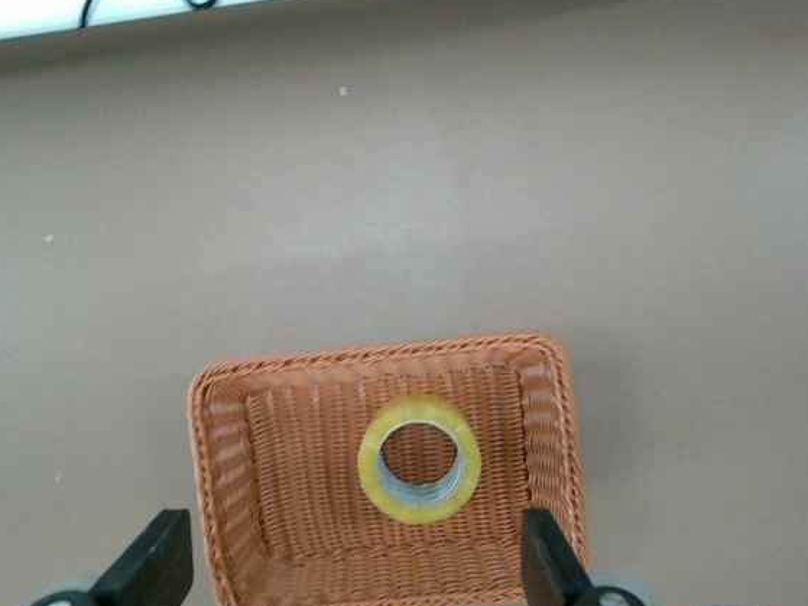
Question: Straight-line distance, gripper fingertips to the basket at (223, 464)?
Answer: I estimate 40.1 centimetres.

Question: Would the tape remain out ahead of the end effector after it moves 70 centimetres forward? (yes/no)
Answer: no

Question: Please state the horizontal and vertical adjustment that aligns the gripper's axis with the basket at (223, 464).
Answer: It's 15.1 centimetres to the left and 11.5 centimetres down.

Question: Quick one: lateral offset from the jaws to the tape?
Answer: 3.6 centimetres to the right or so.

